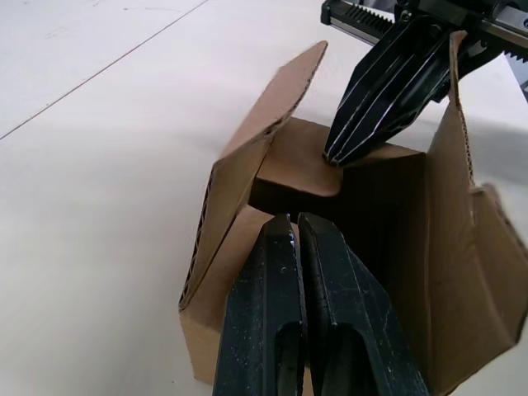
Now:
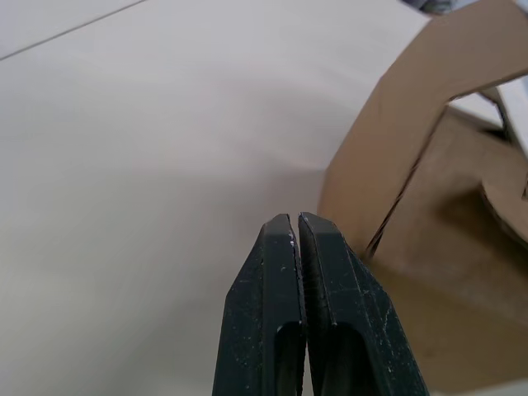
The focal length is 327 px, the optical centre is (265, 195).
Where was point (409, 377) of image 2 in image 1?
on the gripper
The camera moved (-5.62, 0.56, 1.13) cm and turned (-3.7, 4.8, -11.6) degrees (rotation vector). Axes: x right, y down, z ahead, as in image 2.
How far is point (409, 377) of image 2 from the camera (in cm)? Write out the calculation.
Same point in image 1: it moves with the camera, so can't triangulate
Depth by eye ≈ 5.2 cm
